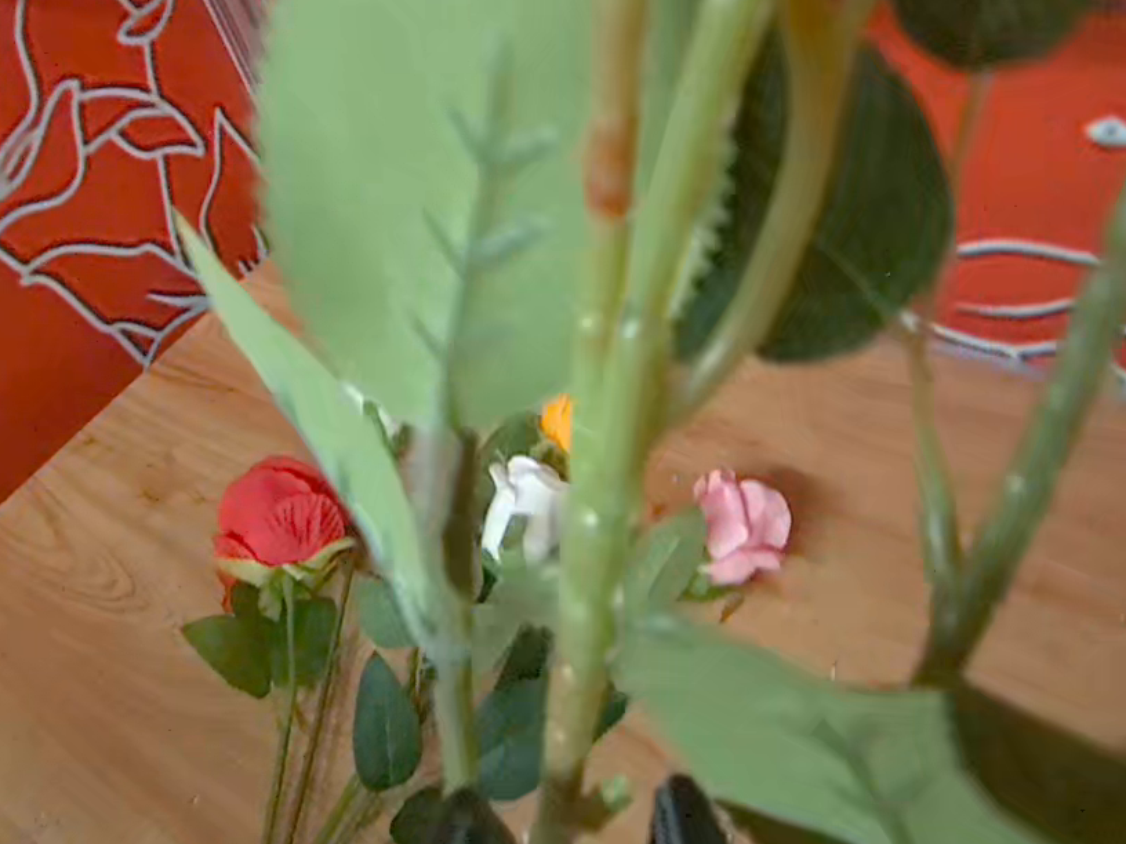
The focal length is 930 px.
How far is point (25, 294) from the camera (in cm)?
67.8
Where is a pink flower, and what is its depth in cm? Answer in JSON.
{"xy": [745, 508], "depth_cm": 43.9}
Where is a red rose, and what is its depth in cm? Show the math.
Pixel: (286, 524)
Endpoints: (257, 464), (292, 568)
Size in the image = √((292 - 257)² + (568 - 464)²) = 110 px
Physical size ≈ 5.7 cm
Depth = focal length × physical size / size in the image = 930 × 5.7 / 110 = 48.2 cm
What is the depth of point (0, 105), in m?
0.640
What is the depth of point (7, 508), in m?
0.634
